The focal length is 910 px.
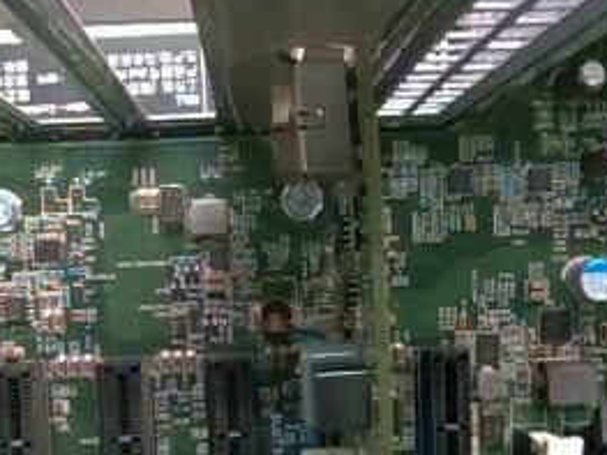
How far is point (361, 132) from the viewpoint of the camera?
115 millimetres

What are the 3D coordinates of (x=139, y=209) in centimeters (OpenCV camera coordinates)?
(-3.2, -0.3, 17.6)

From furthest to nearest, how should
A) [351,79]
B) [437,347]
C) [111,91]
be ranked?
[437,347] → [111,91] → [351,79]

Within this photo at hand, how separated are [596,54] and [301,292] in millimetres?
71

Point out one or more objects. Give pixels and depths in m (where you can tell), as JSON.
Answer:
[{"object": "green motherboard", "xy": [135, 273], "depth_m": 0.176}, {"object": "gpu", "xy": [375, 444]}]

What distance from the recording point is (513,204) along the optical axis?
7.11 inches

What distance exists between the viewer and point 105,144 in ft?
0.579

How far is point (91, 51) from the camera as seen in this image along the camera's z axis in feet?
0.371

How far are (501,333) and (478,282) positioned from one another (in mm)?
11

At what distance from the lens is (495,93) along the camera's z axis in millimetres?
153

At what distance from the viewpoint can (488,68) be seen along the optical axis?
129mm

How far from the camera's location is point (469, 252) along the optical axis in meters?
0.180

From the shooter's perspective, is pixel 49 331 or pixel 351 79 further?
pixel 49 331

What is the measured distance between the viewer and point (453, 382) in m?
0.171

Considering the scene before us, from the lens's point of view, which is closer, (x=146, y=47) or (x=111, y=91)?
(x=111, y=91)

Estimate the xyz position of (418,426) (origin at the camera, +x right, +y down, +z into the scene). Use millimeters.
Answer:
(22, 38, 174)

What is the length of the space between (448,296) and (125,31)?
8.1cm

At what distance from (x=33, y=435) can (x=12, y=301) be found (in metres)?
0.026
